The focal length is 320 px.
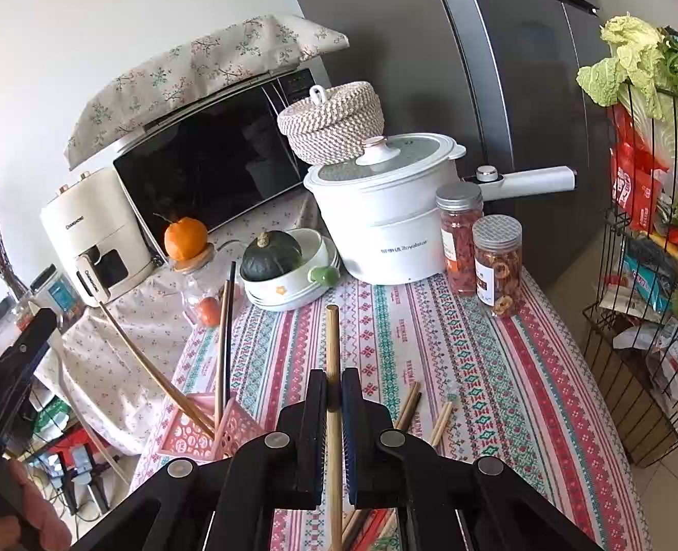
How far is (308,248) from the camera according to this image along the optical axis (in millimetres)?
524

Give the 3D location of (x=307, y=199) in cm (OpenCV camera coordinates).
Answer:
(-7.3, -17.7, 71.8)

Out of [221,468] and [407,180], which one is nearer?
[221,468]

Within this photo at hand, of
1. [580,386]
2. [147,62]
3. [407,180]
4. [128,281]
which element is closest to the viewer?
[580,386]

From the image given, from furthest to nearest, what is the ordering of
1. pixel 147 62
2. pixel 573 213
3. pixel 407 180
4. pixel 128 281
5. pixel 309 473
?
pixel 573 213 > pixel 128 281 > pixel 147 62 > pixel 407 180 > pixel 309 473

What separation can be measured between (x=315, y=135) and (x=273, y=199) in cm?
28.6

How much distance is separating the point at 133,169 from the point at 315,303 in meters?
0.436

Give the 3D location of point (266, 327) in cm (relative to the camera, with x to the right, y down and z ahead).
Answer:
(-11.8, 8.4, 49.5)

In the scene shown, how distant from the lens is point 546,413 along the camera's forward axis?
0.784ft

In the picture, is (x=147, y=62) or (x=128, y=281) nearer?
(x=147, y=62)

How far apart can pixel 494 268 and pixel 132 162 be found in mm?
623

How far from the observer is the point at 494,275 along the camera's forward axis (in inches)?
12.78

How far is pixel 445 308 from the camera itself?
40.7 cm

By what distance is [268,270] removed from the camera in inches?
18.81

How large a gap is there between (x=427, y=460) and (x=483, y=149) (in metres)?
0.604

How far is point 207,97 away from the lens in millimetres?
508

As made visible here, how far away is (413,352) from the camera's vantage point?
36.8 cm

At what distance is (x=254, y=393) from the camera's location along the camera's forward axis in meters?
0.389

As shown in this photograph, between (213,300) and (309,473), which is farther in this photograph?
(213,300)

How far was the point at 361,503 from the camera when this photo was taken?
0.194ft

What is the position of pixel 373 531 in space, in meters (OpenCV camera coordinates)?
(0.031, 0.222, 0.207)

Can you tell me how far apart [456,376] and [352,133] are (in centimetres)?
35.6

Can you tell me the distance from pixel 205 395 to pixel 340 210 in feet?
0.921
